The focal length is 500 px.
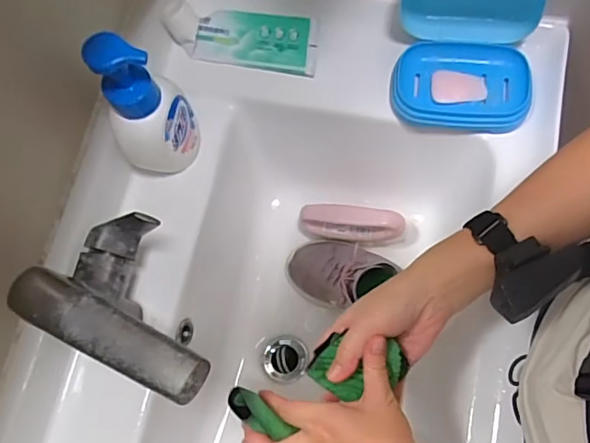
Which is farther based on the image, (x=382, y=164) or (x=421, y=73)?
(x=382, y=164)

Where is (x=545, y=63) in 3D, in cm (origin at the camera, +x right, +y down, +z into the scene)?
(29.2, -18.4, 57.4)

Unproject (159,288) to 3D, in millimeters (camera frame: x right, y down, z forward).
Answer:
(-141, 73, 563)

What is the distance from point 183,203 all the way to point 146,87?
0.455 ft

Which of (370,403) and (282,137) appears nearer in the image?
(370,403)

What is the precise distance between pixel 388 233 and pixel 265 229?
171 millimetres

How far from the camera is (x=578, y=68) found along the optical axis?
0.64 metres

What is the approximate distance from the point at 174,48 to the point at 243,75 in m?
0.08

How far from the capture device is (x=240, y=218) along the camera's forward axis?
681 millimetres

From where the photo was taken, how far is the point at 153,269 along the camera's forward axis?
565mm

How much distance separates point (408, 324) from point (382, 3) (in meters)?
0.40

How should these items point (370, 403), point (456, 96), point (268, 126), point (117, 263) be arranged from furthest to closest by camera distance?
point (268, 126)
point (456, 96)
point (117, 263)
point (370, 403)

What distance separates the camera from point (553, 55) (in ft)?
1.86

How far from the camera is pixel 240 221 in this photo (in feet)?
2.24

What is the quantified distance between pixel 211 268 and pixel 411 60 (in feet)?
1.16

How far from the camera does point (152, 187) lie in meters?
0.60

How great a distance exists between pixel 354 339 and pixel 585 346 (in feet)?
0.57

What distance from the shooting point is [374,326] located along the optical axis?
0.39 meters

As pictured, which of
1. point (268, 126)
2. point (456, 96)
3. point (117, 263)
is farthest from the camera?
point (268, 126)

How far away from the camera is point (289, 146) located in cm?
64.8

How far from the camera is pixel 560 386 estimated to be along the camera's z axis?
0.34m

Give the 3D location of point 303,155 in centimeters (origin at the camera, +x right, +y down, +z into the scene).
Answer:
(1.3, -8.1, 65.5)
